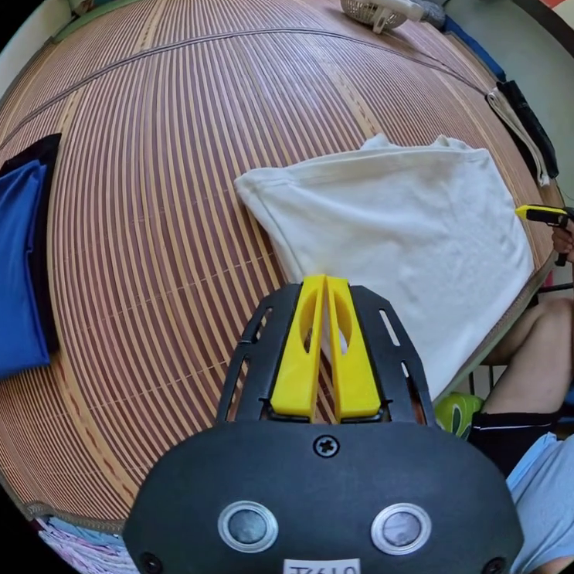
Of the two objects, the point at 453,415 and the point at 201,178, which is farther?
the point at 453,415

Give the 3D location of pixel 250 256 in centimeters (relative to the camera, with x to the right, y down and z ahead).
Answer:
(-3.8, -3.1, 22.7)

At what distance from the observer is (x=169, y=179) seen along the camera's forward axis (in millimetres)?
217

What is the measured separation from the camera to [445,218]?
0.283 m

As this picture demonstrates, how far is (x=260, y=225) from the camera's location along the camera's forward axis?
230 mm

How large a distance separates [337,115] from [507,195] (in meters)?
0.501

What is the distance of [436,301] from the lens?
10.65 inches

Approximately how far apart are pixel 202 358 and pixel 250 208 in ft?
0.523

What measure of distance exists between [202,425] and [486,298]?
0.495 meters

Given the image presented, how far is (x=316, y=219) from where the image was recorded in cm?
22.1

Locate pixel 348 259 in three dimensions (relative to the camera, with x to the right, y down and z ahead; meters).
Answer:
(0.068, -0.031, 0.231)

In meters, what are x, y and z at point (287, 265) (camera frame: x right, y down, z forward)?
(0.000, -0.022, 0.218)

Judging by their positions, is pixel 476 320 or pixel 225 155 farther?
pixel 476 320

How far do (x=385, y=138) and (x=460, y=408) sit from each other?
70.9 centimetres

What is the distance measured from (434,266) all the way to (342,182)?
185 millimetres

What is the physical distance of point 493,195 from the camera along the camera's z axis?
32.4 cm

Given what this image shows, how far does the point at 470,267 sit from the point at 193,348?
439 mm

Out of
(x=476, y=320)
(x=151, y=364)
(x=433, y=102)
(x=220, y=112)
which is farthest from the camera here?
(x=433, y=102)

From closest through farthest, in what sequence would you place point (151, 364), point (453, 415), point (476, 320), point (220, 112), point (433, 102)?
point (151, 364) < point (220, 112) < point (476, 320) < point (433, 102) < point (453, 415)

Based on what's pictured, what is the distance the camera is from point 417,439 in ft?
0.142

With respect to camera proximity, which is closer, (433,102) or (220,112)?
(220,112)

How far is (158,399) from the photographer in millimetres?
195

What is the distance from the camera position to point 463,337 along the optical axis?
0.279m
